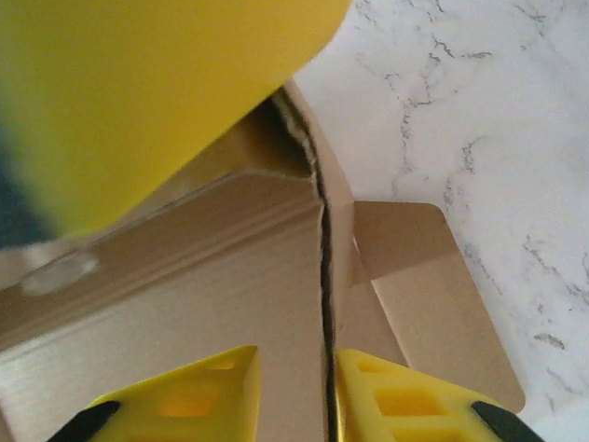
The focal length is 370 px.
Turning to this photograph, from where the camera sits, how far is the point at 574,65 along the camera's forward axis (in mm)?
177

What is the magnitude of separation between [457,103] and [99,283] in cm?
22.8

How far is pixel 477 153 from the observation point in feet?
0.61

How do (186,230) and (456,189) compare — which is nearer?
(456,189)

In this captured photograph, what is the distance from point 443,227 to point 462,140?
1.79 inches

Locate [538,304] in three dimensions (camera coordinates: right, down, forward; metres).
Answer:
(0.124, 0.042, 0.185)

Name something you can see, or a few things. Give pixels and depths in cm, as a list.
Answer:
- raised wall (183, 305): 21.3 cm

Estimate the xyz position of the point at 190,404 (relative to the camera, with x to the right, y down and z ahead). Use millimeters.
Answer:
(-21, 36, 72)

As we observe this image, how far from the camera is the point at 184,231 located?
21.0 cm

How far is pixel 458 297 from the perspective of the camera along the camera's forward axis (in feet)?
0.62

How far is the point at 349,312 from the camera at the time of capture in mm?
199

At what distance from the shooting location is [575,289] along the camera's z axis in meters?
0.18

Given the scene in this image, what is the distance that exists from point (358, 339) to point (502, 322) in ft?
0.25

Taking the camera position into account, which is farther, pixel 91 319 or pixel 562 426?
pixel 91 319

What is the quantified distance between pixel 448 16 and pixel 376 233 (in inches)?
4.60

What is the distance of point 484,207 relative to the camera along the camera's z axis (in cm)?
18.7

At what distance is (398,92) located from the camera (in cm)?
19.2
